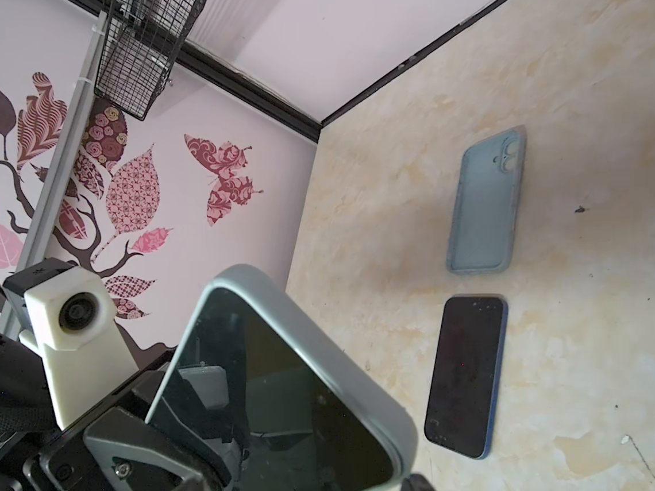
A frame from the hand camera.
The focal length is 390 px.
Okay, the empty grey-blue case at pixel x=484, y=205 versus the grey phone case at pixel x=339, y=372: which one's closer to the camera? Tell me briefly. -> The grey phone case is nearer.
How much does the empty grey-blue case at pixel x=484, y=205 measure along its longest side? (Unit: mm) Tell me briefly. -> close to 156 millimetres
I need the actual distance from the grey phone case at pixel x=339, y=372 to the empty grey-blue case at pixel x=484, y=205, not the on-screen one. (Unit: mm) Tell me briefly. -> Roughly 400 millimetres in a straight line.
